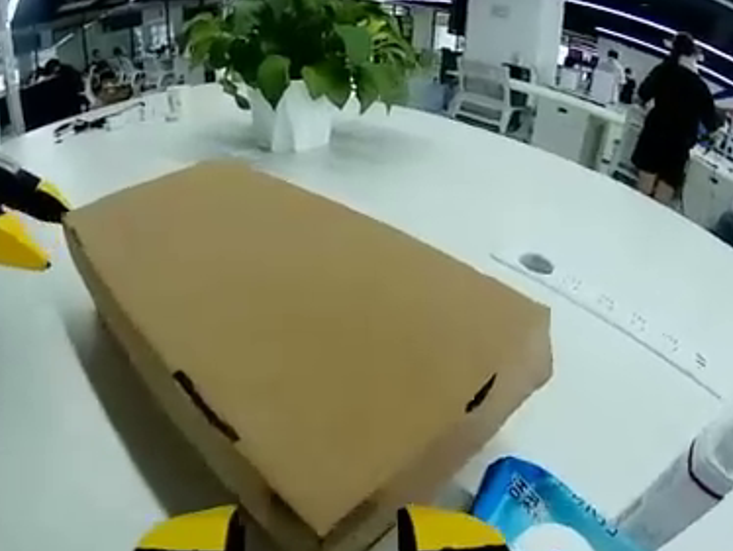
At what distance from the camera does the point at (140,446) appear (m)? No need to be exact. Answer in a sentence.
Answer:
Seen from the camera, the point at (140,446) lies at a depth of 0.20 meters.
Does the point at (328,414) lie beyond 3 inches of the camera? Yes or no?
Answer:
yes
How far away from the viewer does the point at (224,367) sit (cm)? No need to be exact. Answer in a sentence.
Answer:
The distance from the camera to the point at (224,367) is 14 centimeters.
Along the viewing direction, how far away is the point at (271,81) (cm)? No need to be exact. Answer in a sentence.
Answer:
The point at (271,81) lies at roughly 51 centimeters from the camera.
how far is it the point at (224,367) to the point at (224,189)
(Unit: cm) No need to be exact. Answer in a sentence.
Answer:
The vector from the point at (224,367) to the point at (224,189) has a length of 18 centimeters.
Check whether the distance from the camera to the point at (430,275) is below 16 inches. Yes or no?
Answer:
yes
